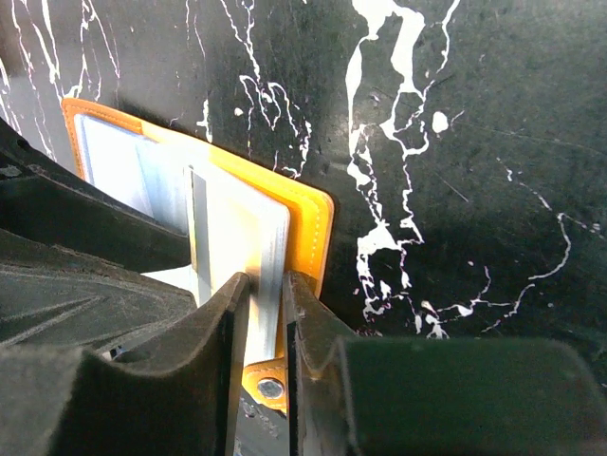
> Distance from camera: which is greater, the spot at (163, 263) or the spot at (258, 217)? Reply in plain English.
Of the spot at (163, 263) and the spot at (258, 217), the more distant from the viewpoint is the spot at (163, 263).
> Distance from camera: which is greater, the spot at (585, 243) or the spot at (138, 17)? Reply in plain English.
Of the spot at (585, 243) and the spot at (138, 17), the more distant from the viewpoint is the spot at (138, 17).
> Distance from camera: which is greater, the spot at (236, 248) or the spot at (587, 87)? Reply in plain English.
Of the spot at (236, 248) and the spot at (587, 87), the more distant from the viewpoint is the spot at (236, 248).
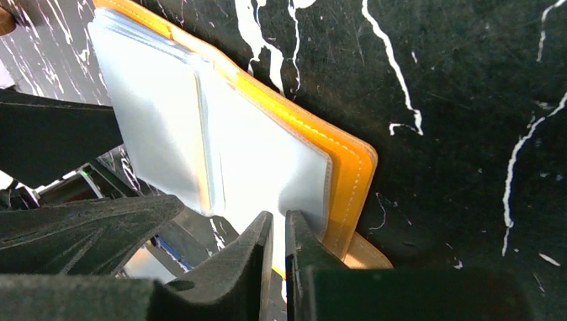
> Distance from camera: which is greater, the spot at (119, 124) or the spot at (316, 233)? Reply in plain English.
Of the spot at (119, 124) and the spot at (316, 233), the more distant from the viewpoint is the spot at (119, 124).
> Distance from camera: which is greater, the spot at (102, 270) or the spot at (456, 264)? Reply in plain English.
Of the spot at (102, 270) and the spot at (456, 264), the more distant from the viewpoint is the spot at (102, 270).
> Distance from camera: which is greater, the spot at (104, 234) or the spot at (40, 320)? Reply in plain English.
Of the spot at (104, 234) and the spot at (40, 320), the more distant from the viewpoint is the spot at (104, 234).
